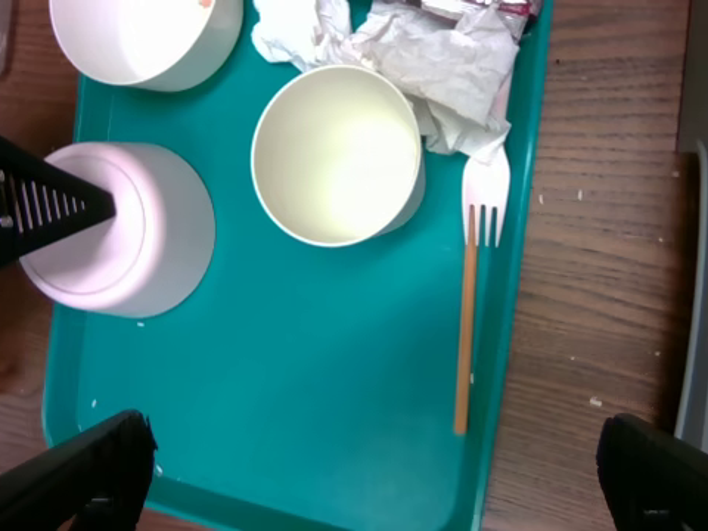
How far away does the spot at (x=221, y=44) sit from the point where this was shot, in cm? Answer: In camera coordinates, the spot at (x=221, y=44) has a depth of 29.7 centimetres.
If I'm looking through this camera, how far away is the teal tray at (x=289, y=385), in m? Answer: The teal tray at (x=289, y=385) is at a depth of 0.301 metres.
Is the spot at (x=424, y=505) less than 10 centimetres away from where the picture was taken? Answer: No
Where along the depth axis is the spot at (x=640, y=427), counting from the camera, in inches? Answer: The spot at (x=640, y=427) lies at roughly 3.2 inches from the camera.
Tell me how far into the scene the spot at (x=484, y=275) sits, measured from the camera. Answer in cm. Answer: Looking through the camera, the spot at (x=484, y=275) is about 26.7 centimetres away.
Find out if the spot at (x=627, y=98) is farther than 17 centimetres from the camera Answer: Yes
